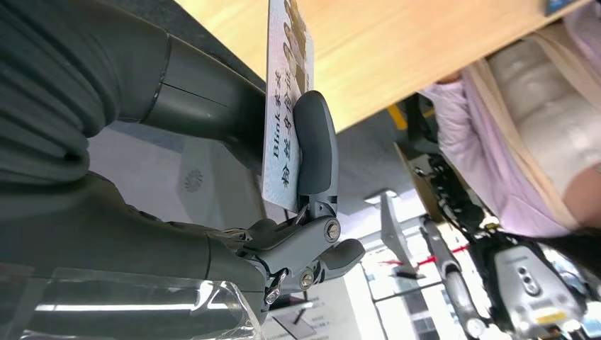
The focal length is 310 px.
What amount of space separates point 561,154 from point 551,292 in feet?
3.39

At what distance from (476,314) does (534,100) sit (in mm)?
1197

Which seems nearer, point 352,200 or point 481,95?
point 481,95

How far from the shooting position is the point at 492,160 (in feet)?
2.37

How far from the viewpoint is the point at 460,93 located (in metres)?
0.79

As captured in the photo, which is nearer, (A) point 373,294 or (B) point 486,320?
(B) point 486,320

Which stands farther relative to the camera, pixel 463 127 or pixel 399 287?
pixel 399 287

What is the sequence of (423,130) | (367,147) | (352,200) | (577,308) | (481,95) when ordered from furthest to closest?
(352,200) > (367,147) > (577,308) > (423,130) > (481,95)

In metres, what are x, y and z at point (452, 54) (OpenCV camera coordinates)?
(0.260, -0.203, 0.517)

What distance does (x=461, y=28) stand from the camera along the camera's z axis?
18.54 inches

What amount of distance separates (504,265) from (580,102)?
3.486ft

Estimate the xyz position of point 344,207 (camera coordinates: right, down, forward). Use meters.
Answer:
(0.537, 0.421, 3.741)

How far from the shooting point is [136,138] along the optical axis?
1.65 metres

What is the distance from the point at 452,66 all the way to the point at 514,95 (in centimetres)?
27.5

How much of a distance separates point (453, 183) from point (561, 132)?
1135 millimetres

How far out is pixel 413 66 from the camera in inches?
20.42

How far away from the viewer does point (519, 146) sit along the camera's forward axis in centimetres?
68.2

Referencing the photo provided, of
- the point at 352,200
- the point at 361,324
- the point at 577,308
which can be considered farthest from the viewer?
the point at 361,324

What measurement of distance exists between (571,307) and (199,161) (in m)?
1.66

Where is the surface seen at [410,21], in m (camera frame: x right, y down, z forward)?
(0.157, -0.216, 0.431)

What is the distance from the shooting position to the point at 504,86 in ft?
2.36

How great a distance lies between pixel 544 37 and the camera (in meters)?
0.69

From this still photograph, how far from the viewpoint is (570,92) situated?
2.121 feet
